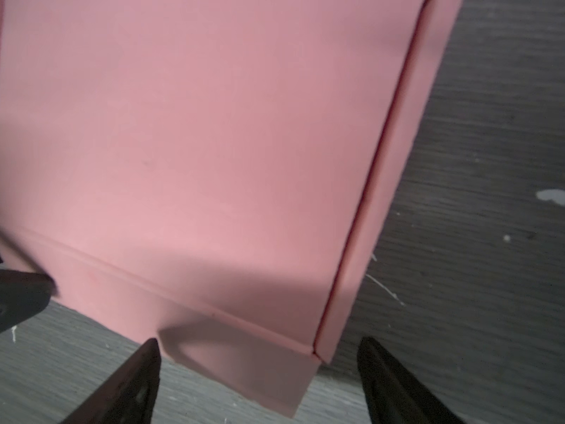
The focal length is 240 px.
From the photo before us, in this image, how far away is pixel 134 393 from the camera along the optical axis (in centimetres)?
6.9

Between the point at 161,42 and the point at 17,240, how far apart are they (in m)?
0.10

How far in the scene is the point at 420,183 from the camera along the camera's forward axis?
10.8 cm

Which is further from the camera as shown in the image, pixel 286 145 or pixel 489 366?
pixel 489 366

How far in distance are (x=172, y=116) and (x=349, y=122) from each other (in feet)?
0.18

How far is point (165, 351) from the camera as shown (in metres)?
0.09

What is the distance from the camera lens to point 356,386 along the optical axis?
11.5cm

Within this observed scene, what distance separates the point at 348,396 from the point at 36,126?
0.17 metres

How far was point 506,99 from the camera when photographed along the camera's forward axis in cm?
10.4

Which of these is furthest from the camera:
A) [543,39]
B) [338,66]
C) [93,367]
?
[93,367]

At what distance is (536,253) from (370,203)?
0.09 metres

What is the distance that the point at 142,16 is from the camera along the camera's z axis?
7.2 centimetres

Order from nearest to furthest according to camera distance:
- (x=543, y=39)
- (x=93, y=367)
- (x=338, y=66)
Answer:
(x=338, y=66) → (x=543, y=39) → (x=93, y=367)

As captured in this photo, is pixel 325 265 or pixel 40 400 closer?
pixel 325 265

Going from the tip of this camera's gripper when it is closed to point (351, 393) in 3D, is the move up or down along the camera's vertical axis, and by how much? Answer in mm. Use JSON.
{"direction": "down", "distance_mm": 29}

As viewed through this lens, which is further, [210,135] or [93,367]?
[93,367]

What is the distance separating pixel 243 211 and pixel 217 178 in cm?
1.3

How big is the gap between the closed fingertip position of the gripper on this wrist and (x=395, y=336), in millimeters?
63

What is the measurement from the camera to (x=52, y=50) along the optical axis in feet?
0.25

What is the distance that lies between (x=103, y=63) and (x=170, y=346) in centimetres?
10.1

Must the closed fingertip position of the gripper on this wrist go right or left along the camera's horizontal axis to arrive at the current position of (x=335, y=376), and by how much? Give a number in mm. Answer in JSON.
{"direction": "right", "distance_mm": 35}

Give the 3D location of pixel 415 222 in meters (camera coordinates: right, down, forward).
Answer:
(0.057, 0.004, 0.109)

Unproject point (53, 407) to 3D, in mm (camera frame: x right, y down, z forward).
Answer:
(-147, 118, 138)

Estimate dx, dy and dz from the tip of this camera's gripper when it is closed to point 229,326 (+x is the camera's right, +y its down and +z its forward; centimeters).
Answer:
(-0.9, -1.4, -1.3)

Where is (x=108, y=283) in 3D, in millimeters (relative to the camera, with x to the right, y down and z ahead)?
(-69, 26, 87)

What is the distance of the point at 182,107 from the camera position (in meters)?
0.07

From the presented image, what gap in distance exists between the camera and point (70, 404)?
5.34 inches
